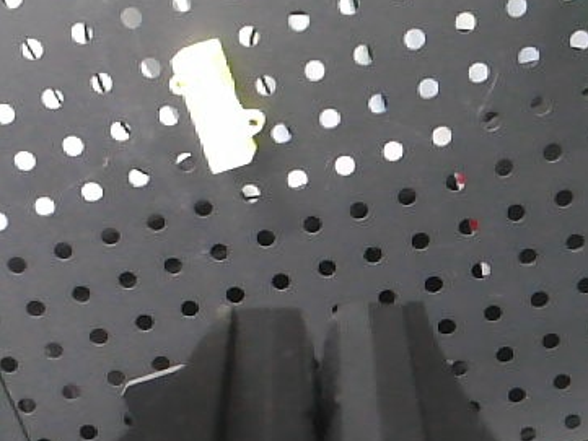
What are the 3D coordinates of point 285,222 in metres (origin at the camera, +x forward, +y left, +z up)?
(0.256, 0.003, 0.000)

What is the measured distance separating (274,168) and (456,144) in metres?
0.057

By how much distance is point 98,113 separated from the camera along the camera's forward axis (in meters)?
0.246

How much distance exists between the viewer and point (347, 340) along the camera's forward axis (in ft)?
0.333

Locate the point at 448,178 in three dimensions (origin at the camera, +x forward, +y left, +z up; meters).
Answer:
(0.254, -0.049, 0.013)

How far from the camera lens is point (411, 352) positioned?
9.9cm

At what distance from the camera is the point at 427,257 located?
260 mm

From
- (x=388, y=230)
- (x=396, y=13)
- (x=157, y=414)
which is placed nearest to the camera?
(x=157, y=414)

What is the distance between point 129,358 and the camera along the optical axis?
27.3 centimetres

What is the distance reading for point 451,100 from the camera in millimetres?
243

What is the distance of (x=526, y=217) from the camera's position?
25.5 cm

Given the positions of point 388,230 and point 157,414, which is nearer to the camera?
point 157,414

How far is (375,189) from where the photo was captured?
253mm

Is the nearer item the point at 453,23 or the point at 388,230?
the point at 453,23

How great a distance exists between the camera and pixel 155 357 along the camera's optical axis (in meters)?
0.273

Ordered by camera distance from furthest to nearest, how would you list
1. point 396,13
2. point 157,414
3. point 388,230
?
point 388,230 → point 396,13 → point 157,414

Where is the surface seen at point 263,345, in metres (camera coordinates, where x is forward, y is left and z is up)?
(0.102, 0.004, -0.016)

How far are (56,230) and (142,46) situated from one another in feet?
0.215

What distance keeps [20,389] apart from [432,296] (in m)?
0.140

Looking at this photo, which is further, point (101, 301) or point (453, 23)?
point (101, 301)

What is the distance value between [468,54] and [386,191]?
0.049 m

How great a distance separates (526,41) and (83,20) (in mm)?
132

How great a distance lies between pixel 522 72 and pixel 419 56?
3.2 cm
